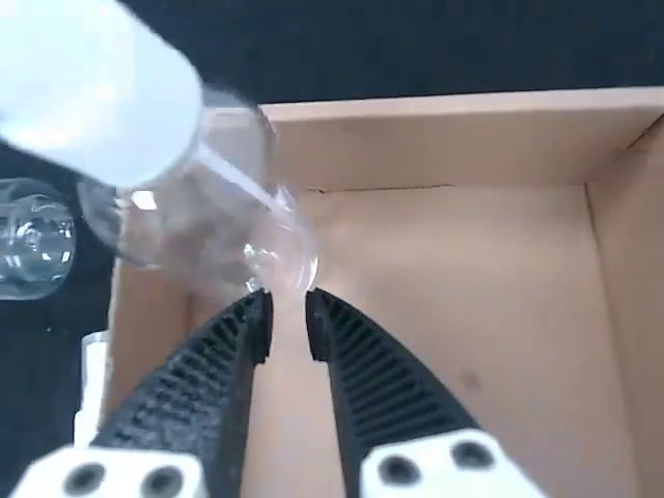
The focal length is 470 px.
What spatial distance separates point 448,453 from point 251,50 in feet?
0.566

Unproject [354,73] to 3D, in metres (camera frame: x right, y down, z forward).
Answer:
(0.012, -0.069, 0.191)

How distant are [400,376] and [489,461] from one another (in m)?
0.024

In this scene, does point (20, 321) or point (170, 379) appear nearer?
point (170, 379)

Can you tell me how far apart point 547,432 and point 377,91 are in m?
0.135

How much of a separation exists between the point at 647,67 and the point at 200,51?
0.177 metres

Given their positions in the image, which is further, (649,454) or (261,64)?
(261,64)

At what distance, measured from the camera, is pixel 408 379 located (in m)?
0.097

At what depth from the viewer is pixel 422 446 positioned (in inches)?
3.15

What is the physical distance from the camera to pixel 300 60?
0.195m

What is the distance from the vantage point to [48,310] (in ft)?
0.567

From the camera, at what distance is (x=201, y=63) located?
0.196 metres

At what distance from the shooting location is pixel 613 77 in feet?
0.593

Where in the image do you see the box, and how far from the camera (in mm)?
(467,312), 159 mm

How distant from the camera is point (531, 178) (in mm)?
167

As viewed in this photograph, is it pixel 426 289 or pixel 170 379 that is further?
pixel 426 289

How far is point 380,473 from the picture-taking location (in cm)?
7.6

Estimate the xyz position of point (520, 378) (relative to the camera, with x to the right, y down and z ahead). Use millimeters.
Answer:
(63, 44, 152)
